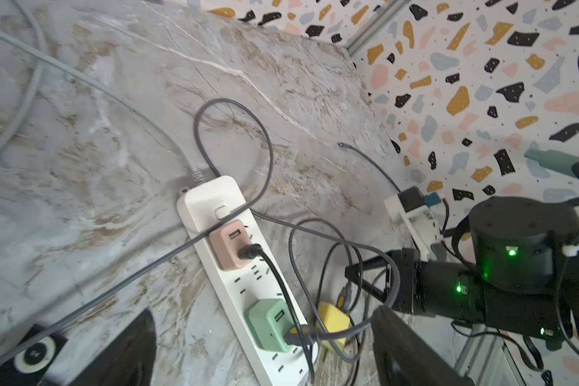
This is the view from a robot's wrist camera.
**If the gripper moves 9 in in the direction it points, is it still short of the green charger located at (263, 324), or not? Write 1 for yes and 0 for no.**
0

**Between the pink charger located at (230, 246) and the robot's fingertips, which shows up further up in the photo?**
the pink charger located at (230, 246)

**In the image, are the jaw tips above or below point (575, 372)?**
above

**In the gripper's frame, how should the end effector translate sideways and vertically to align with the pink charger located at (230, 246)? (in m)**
left 0.031 m; down 0.082 m

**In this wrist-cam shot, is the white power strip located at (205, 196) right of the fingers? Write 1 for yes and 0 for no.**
0

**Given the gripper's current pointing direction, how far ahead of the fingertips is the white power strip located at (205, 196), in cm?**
19.7 cm

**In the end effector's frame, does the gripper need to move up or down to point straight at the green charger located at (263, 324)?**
down

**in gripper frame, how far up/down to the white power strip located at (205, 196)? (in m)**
down 0.072 m

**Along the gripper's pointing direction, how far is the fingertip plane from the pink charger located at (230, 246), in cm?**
13.0 cm

